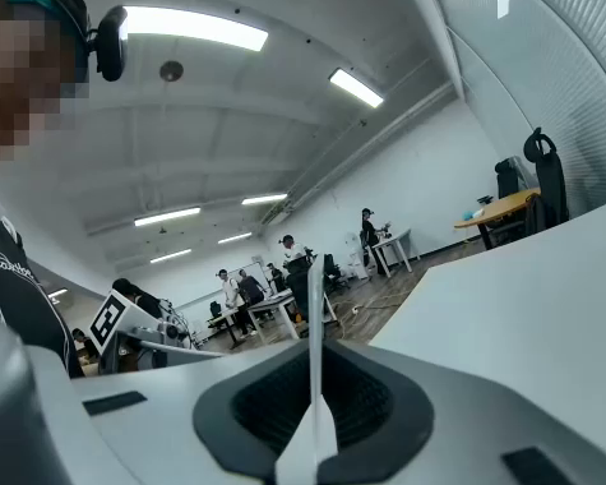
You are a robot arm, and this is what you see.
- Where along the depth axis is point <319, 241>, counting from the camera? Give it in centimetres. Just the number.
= 664.6
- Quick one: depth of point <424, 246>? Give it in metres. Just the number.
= 4.050
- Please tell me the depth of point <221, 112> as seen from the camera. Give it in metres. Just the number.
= 2.940
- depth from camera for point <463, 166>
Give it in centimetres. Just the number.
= 297.4
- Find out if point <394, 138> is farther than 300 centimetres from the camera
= yes
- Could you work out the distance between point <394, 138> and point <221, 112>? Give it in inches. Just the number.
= 146.5
